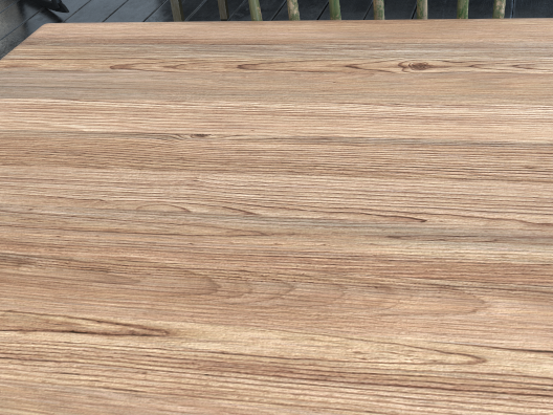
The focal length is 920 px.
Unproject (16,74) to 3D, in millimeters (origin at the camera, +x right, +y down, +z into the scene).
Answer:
(-360, -184, 1278)

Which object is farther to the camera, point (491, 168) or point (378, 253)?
point (491, 168)

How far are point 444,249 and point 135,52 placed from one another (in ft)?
2.11

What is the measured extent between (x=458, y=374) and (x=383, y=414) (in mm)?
66

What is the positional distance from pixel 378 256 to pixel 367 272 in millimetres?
26

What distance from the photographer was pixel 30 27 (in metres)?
3.62

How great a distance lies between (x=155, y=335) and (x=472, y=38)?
25.7 inches

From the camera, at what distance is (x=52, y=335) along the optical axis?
0.78 m

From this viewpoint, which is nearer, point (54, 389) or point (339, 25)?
point (54, 389)

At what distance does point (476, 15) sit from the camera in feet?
10.5

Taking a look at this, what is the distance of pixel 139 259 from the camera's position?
33.9 inches

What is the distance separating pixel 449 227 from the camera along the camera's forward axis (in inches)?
33.2

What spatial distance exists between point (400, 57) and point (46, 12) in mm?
2877

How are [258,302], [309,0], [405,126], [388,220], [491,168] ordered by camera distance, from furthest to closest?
[309,0]
[405,126]
[491,168]
[388,220]
[258,302]

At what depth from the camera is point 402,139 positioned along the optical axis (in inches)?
39.1

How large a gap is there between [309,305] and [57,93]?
58 cm

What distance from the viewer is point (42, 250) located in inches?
35.1

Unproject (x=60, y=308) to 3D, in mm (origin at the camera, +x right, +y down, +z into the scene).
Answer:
(-184, 85, 811)

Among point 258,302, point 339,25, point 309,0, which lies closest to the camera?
point 258,302

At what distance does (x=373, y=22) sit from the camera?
4.22ft

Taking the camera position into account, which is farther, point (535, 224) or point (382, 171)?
point (382, 171)

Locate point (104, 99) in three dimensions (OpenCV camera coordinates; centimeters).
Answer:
(-22, -14, 118)

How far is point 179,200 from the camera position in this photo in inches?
37.1
